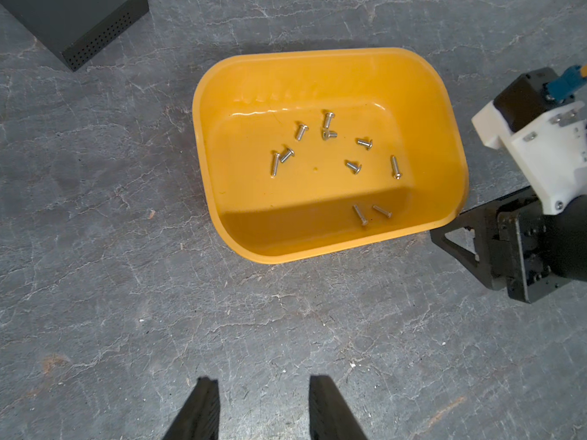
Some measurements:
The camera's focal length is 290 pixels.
For the tool to point directly at the black box at pixel (x=74, y=16), does it move up or down in the camera picture?

up

Do we move right or left to line up with the black box at pixel (x=74, y=16)?

left

What's the forward offset of the black box at pixel (x=74, y=16) from the fingertips along the tool axis in centimeters? Spell it out.

twenty-five centimetres

